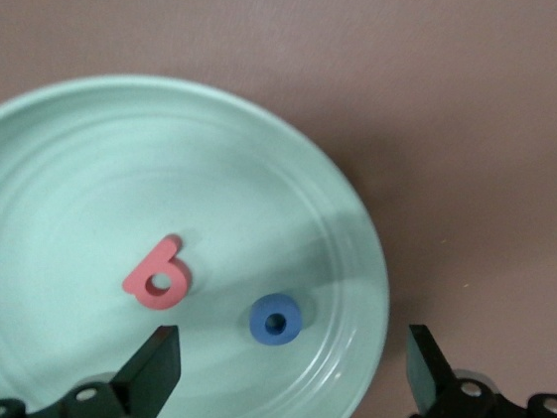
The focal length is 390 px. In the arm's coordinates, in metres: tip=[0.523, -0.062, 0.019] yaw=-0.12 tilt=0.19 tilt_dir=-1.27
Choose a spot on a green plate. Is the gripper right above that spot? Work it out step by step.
Green plate: pixel (115, 163)
Going straight down, the gripper lands at: (294, 310)
Error right in the image ≈ -0.073 m
Error up in the image ≈ 0.072 m
Image right, in the arm's axes = (cos(yaw), sin(yaw)) = (cos(-0.12), sin(-0.12)) = (0.993, -0.120)
Image up, in the arm's axes = (-sin(yaw), cos(yaw)) = (0.120, 0.993)
Move = error right · image right + error up · image up = -0.073 · (0.993, -0.120) + 0.072 · (0.120, 0.993) = (-0.064, 0.080) m
New position = tip + move = (0.523, -0.062) + (-0.064, 0.080) = (0.459, 0.018) m
Length of the move = √((-0.064)² + 0.080²) = 0.102 m
Lined up (within 0.02 m)? 0.102 ≥ 0.02, so no
